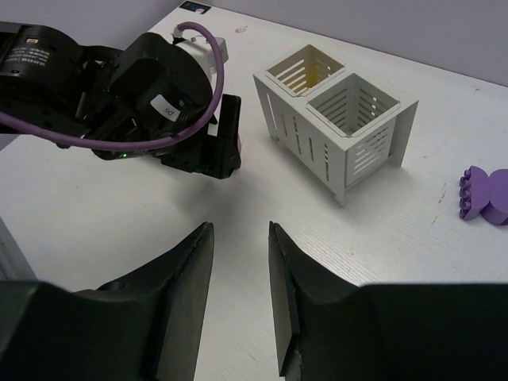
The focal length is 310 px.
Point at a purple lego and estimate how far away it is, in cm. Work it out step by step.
Position in the image: (475, 192)
Edge pixels: (474, 167), (474, 217)
Apparent size = 217 - 167 = 50 px
Physical size: about 6.4 cm
Depth = focal length * physical size / apparent size = 310 * 6.4 / 50 = 39.7 cm
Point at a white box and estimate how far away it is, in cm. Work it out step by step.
Position in the image: (341, 118)
Edge pixels: (282, 58), (388, 161)
Apparent size = sqrt((388 - 282)^2 + (161 - 58)^2) = 148 px
Physical size: about 21.0 cm
Depth = focal length * physical size / apparent size = 310 * 21.0 / 148 = 44.0 cm
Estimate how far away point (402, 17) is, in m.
0.508
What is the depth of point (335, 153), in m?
0.355
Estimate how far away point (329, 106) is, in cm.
40.9
